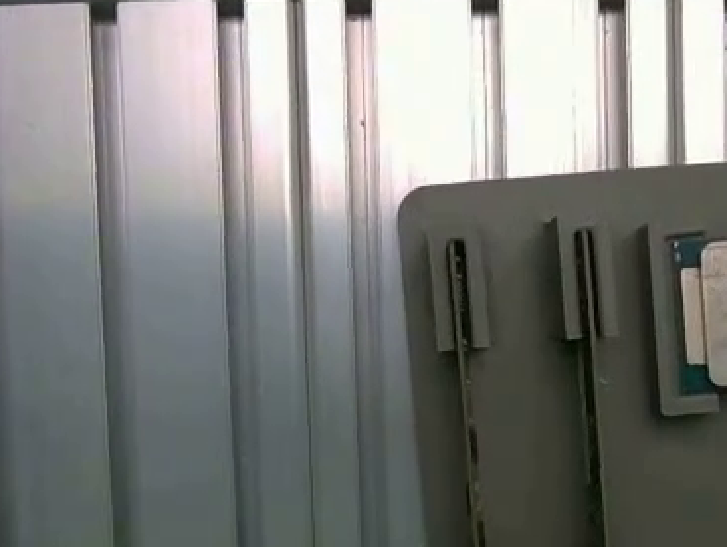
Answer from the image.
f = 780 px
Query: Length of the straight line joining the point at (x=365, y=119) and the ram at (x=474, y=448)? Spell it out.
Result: Eleven centimetres
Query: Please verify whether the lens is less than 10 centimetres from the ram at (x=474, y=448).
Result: No
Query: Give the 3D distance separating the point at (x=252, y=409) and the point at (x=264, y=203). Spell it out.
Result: Seven centimetres
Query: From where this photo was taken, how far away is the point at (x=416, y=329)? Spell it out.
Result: Twenty-four centimetres
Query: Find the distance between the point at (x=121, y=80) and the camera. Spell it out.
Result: Twenty-six centimetres
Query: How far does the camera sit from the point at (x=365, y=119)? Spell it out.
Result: Twenty-six centimetres
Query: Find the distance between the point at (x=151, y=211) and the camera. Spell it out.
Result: Twenty-six centimetres
